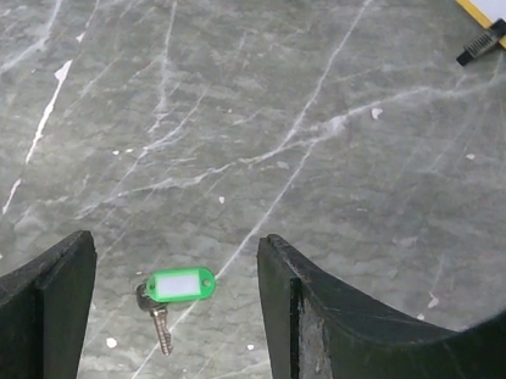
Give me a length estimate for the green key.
~4.9 cm.
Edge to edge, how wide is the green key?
~2.3 cm.
